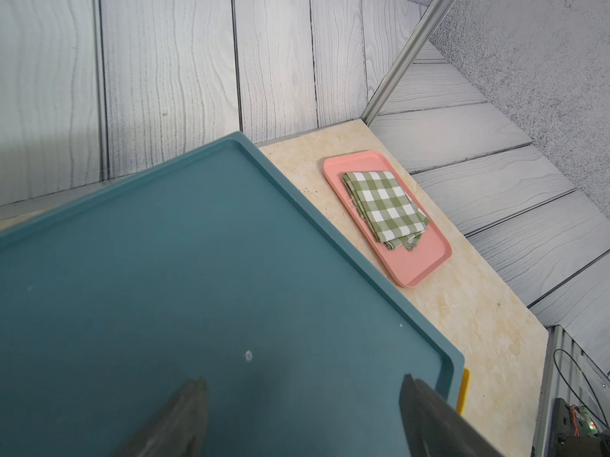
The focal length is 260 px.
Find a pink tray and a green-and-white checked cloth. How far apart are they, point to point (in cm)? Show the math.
Pink tray: pixel (408, 265), depth ≈ 51.1 cm
Green-and-white checked cloth: pixel (393, 216), depth ≈ 54.4 cm
Offset in the image plane ≈ 9.6 cm
Depth offset = 54.4 − 51.1 = 3.3 cm
Distance = √(offset in the image plane² + depth offset²) = √(9.6² + 3.3²) = 10.2 cm
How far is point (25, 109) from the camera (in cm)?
24.8
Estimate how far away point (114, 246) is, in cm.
11.7
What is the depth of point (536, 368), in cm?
53.2
